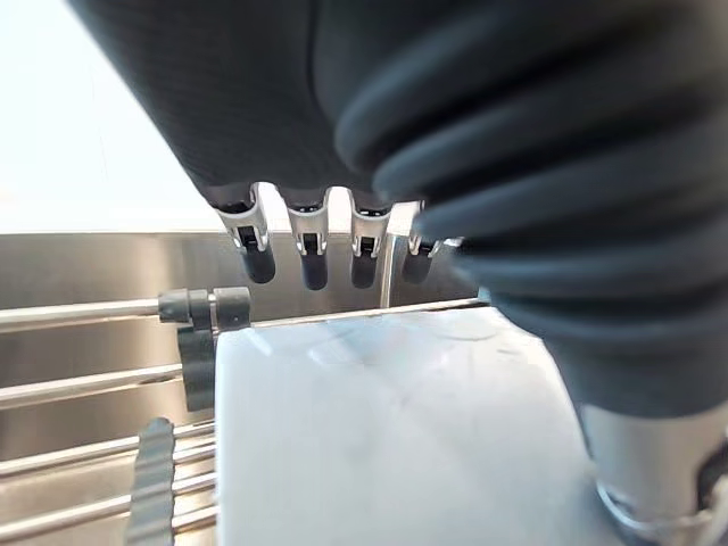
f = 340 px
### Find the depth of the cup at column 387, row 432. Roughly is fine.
4 inches

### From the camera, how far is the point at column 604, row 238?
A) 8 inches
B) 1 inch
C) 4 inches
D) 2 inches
D

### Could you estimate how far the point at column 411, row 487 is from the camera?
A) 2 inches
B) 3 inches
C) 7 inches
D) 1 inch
B

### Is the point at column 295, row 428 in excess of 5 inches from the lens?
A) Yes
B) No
B

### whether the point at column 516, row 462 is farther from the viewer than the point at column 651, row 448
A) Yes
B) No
A

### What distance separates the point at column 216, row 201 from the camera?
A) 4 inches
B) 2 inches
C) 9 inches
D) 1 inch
A

